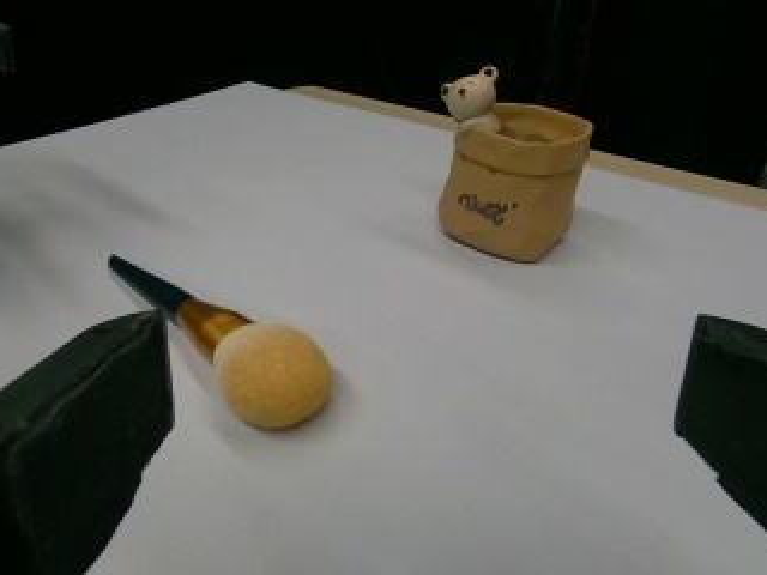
**Would the tan bag-shaped holder at (506, 200) make it through a 3 centimeters-wide passage?**
no

**Which is at a greater distance from the camera, the makeup brush at (267, 360) or the tan bag-shaped holder at (506, 200)?**
the tan bag-shaped holder

**What distance separates the makeup brush at (267, 360) from the tan bag-shaped holder at (506, 200)? Measure in centimeters.**
17.1 centimeters

